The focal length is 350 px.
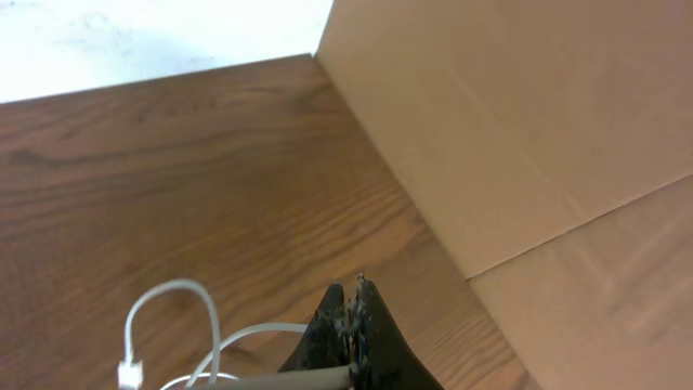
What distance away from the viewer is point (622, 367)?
0.33 meters

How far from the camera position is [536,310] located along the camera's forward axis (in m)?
0.38

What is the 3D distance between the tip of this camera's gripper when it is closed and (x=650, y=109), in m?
0.29

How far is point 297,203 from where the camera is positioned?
42.6 cm

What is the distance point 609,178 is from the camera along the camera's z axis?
0.946ft

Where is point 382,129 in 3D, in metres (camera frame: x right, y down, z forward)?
(0.055, -0.089, 0.488)

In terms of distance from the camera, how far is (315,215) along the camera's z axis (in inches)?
16.76

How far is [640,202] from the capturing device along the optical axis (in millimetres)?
277

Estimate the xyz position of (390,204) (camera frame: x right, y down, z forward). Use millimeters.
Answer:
(62, 14, 467)

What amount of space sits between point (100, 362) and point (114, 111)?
0.28 meters

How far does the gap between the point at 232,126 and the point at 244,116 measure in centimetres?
2.4

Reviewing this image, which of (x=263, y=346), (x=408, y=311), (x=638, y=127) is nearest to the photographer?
(x=638, y=127)

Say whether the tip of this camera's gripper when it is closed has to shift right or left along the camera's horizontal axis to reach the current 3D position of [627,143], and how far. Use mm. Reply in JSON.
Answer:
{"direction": "right", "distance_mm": 221}

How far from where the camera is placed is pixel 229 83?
0.48 meters

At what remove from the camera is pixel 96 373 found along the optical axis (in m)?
0.29

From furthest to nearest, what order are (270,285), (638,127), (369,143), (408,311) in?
(369,143) > (408,311) > (270,285) > (638,127)

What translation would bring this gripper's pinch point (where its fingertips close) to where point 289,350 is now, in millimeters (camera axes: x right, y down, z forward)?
(-53, 120, 250)

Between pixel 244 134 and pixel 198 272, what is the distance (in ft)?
0.60

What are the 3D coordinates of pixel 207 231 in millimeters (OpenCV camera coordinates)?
(-146, 41, 377)

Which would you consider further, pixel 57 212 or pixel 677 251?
pixel 57 212

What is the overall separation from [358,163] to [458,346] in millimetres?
257

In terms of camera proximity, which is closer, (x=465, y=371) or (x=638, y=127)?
(x=638, y=127)

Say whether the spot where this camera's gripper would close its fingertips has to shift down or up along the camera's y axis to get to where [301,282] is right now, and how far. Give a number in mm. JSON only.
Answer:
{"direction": "down", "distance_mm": 61}

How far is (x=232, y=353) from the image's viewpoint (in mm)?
328

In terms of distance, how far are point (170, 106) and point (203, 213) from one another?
0.15 m

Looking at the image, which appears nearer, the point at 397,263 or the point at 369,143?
the point at 397,263

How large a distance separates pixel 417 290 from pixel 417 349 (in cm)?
6.5
